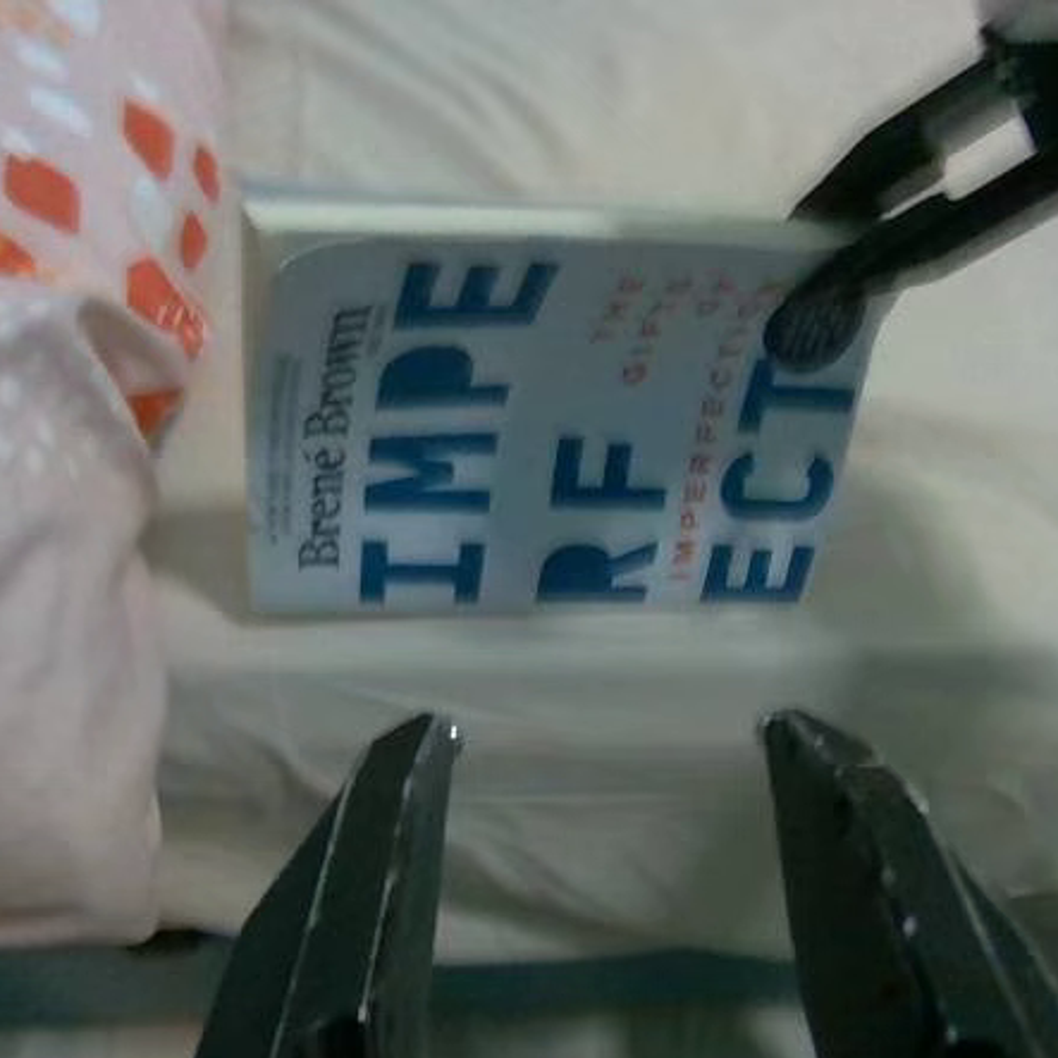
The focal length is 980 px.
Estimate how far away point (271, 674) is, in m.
0.311
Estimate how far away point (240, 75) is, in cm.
52.5
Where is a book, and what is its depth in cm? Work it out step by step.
Pixel: (519, 407)
Opposite edges: (249, 404), (856, 404)
Size in the image = 856 - 249 = 607 px
True size ≈ 18.4 cm
Depth = focal length × true size / size in the image = 980 × 18.4 / 607 = 29.7 cm
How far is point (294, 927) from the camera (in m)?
0.074
